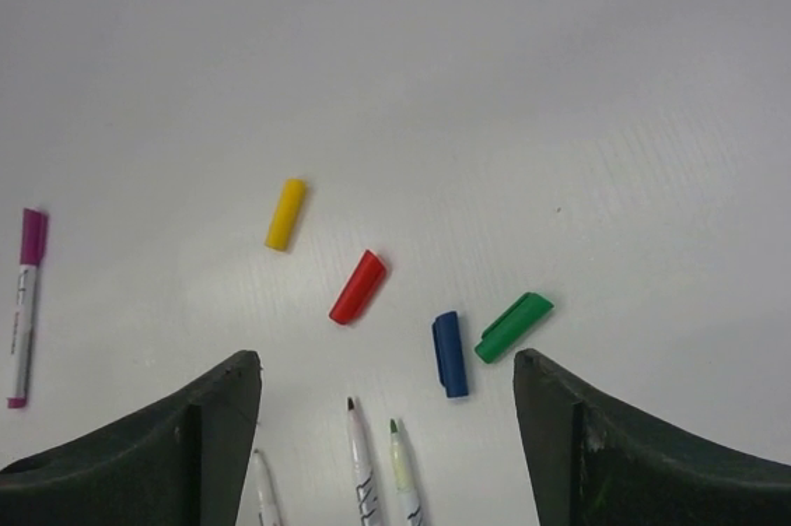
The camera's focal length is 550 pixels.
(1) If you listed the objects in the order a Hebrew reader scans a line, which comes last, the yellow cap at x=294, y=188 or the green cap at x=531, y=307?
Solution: the yellow cap
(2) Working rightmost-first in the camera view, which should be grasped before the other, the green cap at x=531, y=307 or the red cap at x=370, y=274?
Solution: the green cap
